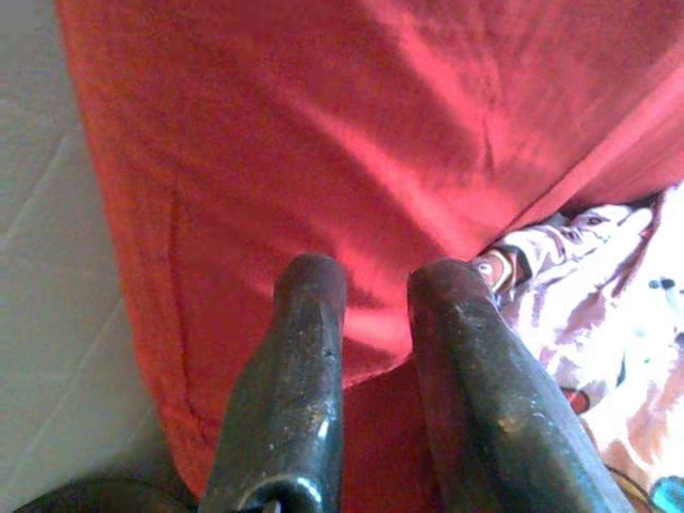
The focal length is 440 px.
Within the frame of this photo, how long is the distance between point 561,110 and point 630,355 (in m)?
0.303

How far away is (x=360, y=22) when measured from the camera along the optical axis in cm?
14.0

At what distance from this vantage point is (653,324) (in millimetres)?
427

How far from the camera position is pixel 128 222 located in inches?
8.54

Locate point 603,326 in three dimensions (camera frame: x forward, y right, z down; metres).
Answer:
(0.407, 0.251, 0.066)

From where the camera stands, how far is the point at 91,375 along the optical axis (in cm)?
43.5

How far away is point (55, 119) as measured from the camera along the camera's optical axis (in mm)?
294

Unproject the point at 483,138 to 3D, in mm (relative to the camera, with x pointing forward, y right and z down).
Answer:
(211, 70, -59)

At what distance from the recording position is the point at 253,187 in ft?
0.604

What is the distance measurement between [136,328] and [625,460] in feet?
1.359

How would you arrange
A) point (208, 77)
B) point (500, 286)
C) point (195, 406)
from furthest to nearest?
point (500, 286) > point (195, 406) > point (208, 77)

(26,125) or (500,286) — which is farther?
(500,286)

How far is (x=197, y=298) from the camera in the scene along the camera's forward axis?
0.793 ft

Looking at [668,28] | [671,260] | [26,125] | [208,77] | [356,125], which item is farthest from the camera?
[671,260]

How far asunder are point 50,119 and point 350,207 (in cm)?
23.1

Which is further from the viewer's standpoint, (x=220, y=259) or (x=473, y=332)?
(x=220, y=259)

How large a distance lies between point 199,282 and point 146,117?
94mm

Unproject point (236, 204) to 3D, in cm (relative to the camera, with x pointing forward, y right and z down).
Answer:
(19.0, -4.6, -2.3)

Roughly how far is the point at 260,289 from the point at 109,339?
0.270 meters

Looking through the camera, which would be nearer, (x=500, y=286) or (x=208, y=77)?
(x=208, y=77)

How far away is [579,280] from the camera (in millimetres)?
440

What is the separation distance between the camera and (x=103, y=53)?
15.5 cm

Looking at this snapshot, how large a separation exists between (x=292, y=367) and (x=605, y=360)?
431mm
